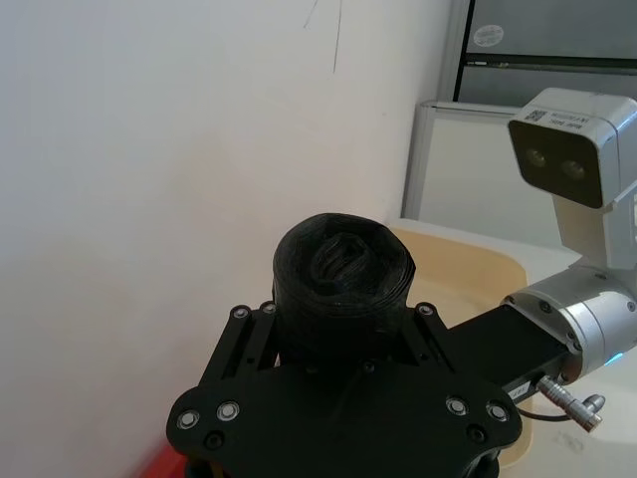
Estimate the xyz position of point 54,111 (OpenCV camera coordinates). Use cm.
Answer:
(-11.5, -5.6, 17.0)

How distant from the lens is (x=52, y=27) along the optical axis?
162 millimetres

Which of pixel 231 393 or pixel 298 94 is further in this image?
pixel 298 94

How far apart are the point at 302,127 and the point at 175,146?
170mm

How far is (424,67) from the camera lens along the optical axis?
819 millimetres

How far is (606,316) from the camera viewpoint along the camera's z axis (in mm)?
206

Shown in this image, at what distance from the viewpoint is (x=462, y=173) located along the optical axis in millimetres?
836

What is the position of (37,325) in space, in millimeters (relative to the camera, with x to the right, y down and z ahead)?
(-134, 41, 185)

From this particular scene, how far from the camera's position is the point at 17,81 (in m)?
0.154

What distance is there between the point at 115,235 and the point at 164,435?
0.173 metres

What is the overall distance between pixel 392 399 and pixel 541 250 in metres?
0.801

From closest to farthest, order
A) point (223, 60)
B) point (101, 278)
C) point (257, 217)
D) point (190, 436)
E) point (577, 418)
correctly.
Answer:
point (190, 436) < point (577, 418) < point (101, 278) < point (223, 60) < point (257, 217)

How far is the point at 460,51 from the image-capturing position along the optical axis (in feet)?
3.218

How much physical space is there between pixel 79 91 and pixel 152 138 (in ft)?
0.160

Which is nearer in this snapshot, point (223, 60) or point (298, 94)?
point (223, 60)

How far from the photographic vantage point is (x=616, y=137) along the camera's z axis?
14.0cm

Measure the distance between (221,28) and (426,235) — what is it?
0.451m

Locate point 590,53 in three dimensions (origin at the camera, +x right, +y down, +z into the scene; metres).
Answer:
(0.668, -0.458, 0.950)

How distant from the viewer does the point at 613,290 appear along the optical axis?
0.216 metres

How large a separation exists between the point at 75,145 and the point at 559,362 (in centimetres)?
26.3

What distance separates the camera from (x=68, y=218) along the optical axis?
18.7cm

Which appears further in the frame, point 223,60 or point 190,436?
point 223,60

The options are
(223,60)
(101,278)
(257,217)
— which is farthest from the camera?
(257,217)
